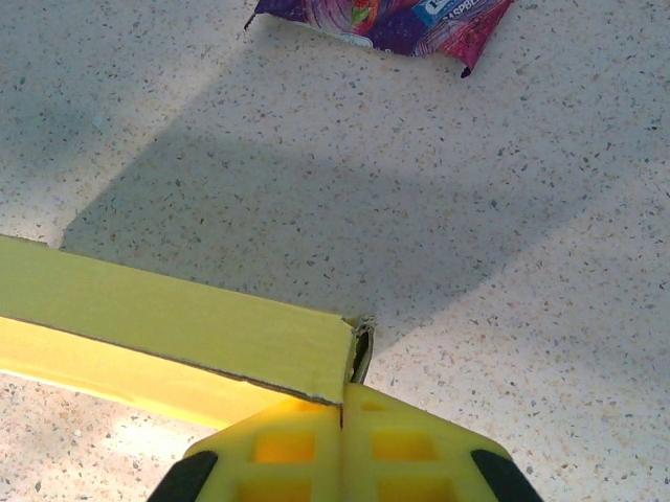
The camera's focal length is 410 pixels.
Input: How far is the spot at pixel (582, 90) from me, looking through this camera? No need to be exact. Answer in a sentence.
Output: The spot at pixel (582, 90) appears at a camera distance of 24 centimetres.
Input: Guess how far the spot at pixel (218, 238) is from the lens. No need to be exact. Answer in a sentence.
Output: The depth of the spot at pixel (218, 238) is 25 centimetres.
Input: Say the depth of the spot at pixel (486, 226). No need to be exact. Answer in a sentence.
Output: The range from the camera to the spot at pixel (486, 226) is 23 centimetres.
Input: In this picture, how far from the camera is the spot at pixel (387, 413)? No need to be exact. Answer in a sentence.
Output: The camera is separated from the spot at pixel (387, 413) by 8 centimetres.
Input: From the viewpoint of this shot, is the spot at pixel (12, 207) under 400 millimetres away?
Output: yes
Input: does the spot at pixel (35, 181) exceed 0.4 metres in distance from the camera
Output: no
